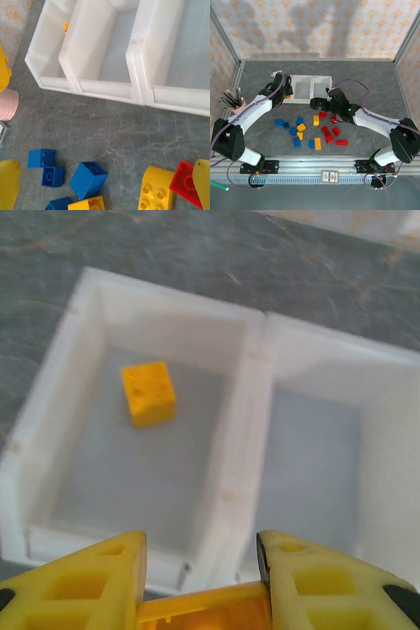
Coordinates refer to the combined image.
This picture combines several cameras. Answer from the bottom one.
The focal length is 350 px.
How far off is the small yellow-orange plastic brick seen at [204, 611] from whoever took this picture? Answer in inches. roughly 3.3 inches
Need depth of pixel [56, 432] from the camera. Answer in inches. roughly 8.1 inches
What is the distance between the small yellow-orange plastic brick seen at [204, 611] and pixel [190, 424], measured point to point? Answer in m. roughly 0.194 meters
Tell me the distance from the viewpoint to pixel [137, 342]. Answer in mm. roughly 269 millimeters
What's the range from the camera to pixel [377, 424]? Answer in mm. roughly 272 millimeters
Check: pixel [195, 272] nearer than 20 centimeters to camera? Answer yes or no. no
